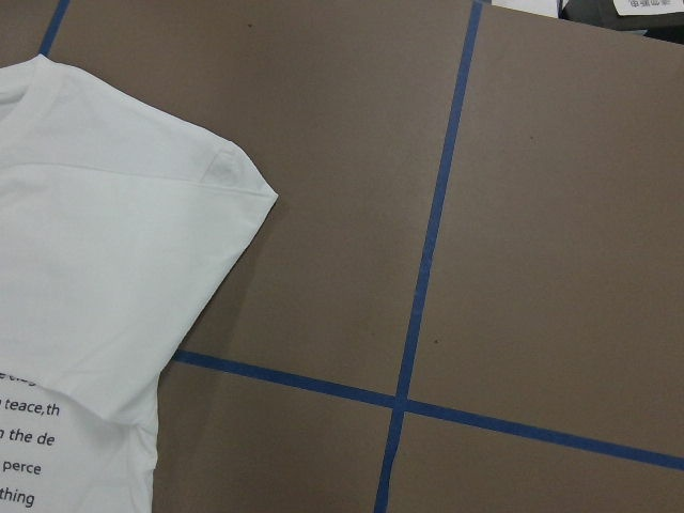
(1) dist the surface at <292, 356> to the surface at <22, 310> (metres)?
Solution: 0.228 meters.
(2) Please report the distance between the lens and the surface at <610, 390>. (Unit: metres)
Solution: 0.419 meters.
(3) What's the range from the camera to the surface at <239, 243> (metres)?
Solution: 0.430 meters.
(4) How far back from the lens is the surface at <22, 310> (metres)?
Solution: 0.412 meters.
